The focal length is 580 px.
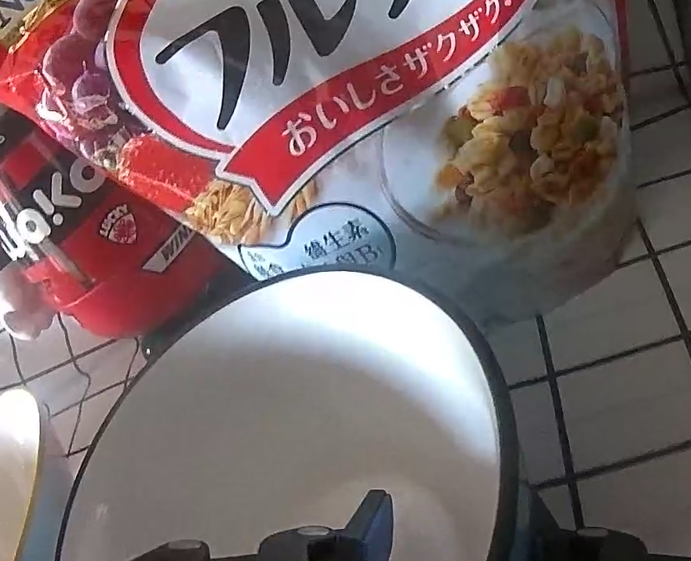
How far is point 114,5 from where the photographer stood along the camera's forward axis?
0.511ft

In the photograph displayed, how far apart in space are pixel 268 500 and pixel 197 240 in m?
0.12

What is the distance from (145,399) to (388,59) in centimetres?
12.3

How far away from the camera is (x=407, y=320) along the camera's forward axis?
6.02 inches

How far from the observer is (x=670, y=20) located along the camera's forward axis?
0.19 m

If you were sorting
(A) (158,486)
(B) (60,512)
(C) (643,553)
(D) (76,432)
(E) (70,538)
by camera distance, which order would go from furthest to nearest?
(D) (76,432) → (B) (60,512) → (A) (158,486) → (E) (70,538) → (C) (643,553)

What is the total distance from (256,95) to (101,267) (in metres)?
0.10

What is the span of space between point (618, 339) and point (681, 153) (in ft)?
0.32

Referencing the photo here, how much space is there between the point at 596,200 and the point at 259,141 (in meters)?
0.11

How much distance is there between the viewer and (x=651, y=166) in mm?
221

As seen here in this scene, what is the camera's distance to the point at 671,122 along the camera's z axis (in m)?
0.23

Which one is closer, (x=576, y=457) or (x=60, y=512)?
(x=576, y=457)

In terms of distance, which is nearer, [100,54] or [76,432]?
[100,54]

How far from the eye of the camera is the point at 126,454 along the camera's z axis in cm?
16.8

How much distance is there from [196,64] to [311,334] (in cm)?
8.8

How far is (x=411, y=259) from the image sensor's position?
0.602ft

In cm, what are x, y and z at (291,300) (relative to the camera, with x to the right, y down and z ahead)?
(-1.6, 0.6, 17.8)

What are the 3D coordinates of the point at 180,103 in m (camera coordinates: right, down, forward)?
(-0.051, -0.054, 0.167)

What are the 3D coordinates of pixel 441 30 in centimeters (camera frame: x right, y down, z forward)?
(2.5, -7.3, 15.8)

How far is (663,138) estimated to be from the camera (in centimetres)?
22.6

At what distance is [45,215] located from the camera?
0.21 m

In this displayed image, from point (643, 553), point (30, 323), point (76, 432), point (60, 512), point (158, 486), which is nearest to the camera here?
point (643, 553)

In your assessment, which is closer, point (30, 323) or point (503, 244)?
point (503, 244)
